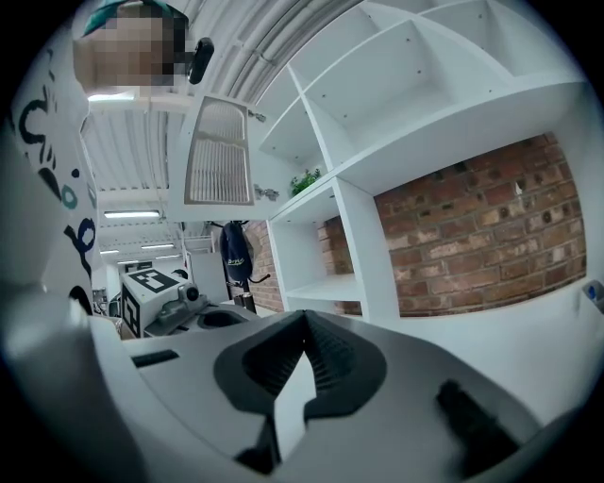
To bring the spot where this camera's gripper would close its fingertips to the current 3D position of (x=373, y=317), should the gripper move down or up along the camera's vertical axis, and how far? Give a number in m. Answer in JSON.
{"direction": "down", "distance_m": 0.103}

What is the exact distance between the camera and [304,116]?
0.397m

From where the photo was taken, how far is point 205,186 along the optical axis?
35.6cm

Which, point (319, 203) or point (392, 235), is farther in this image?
point (392, 235)

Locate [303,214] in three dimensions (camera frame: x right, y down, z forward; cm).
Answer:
(0.1, -7.6, 44.0)

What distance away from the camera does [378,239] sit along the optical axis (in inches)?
14.18

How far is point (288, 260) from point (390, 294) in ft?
1.071

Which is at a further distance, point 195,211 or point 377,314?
point 195,211

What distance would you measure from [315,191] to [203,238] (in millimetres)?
3074

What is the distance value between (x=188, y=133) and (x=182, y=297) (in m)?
0.535

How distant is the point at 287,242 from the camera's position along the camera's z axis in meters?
0.485

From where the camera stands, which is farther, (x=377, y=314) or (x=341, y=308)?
(x=341, y=308)

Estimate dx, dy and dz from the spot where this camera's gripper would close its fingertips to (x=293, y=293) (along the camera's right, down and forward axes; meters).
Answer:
(-0.023, 0.113, 0.303)

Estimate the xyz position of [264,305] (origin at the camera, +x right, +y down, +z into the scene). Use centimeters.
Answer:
(-36.7, 63.6, 126.0)

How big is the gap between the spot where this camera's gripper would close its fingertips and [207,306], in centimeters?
14.7

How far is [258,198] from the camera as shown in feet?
1.505

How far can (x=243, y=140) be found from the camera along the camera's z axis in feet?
1.555

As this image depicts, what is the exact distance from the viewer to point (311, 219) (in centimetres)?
51.4

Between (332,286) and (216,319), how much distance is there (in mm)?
314

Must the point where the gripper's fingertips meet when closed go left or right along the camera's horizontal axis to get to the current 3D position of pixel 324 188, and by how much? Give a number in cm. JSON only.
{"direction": "right", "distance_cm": 5.3}

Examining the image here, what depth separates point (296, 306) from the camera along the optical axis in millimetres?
445

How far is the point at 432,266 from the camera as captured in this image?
36.4cm

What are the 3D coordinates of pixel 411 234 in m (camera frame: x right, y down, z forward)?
(0.367, -0.015, 0.411)

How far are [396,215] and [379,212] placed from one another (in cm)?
6.4

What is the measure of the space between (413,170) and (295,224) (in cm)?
41.0

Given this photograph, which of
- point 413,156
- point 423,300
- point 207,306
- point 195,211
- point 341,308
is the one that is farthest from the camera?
point 341,308

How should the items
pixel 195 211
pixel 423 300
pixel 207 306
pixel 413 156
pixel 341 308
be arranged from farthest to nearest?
pixel 341 308 → pixel 423 300 → pixel 195 211 → pixel 413 156 → pixel 207 306
